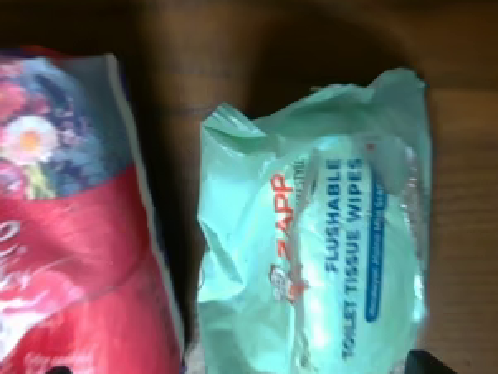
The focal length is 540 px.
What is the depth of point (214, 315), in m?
0.176
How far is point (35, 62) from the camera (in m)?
0.136
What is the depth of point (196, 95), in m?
0.185
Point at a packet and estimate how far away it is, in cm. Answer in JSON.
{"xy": [315, 197], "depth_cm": 14.5}
